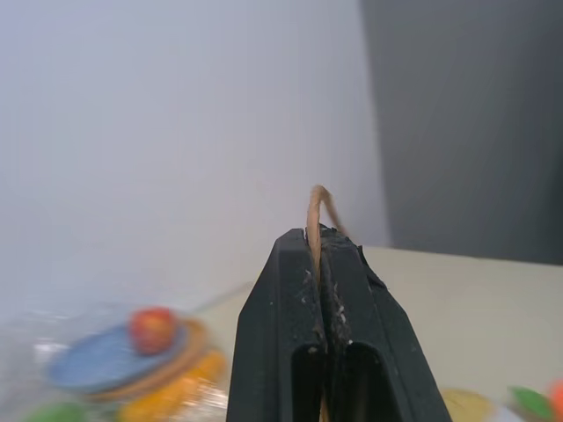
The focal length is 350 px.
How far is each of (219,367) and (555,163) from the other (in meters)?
0.89

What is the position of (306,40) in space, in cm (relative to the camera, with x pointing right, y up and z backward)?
(6.3, 42.8, -84.7)

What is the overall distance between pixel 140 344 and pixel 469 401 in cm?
40.6

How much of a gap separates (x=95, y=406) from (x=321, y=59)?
85.5cm

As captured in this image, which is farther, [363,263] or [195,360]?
[195,360]

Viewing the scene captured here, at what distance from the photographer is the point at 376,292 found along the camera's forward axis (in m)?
0.07

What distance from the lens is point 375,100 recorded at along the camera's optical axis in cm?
99.4

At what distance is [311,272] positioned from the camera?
7.1 cm

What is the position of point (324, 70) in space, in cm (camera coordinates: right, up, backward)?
(11.2, 37.0, -89.4)

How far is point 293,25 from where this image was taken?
2.686ft

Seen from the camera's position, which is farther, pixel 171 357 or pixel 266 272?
pixel 171 357

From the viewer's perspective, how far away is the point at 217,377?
1.508ft

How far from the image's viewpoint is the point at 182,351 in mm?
471

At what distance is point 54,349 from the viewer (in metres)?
0.52

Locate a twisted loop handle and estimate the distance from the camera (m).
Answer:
(313, 204), 0.096 m

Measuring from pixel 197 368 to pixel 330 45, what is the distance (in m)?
0.82

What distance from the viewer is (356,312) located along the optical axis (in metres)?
0.06

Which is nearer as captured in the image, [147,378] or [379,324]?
[379,324]
